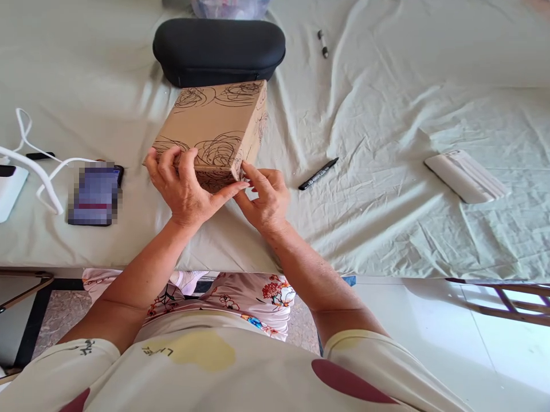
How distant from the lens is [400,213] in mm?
473

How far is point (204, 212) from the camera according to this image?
249mm

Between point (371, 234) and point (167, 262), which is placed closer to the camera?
point (167, 262)

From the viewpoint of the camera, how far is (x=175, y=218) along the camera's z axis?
0.820 feet

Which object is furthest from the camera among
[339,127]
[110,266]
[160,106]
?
[339,127]

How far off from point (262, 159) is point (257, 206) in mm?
192

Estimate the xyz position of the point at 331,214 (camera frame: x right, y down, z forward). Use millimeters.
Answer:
(102, 23, 421)

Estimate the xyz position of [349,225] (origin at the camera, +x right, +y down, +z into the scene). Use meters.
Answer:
(0.133, 0.050, 0.427)

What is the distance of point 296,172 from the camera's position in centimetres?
42.6

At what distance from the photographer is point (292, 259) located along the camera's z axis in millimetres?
315

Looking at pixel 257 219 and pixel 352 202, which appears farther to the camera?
pixel 352 202

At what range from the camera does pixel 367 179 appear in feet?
1.57

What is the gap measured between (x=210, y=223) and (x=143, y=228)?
0.420 ft

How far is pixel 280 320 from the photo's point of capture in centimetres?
40.5

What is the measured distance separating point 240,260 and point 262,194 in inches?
6.84

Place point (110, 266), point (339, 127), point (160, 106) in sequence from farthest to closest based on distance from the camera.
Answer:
point (339, 127) → point (160, 106) → point (110, 266)

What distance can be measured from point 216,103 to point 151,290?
0.40 metres

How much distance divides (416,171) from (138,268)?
24.20 inches

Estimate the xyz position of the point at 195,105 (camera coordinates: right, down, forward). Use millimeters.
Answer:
(-120, -213, 264)

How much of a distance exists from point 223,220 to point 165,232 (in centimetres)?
11.5

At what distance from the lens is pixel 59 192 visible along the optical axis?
223 mm

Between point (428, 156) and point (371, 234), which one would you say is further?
point (428, 156)

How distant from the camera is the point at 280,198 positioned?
0.28 m
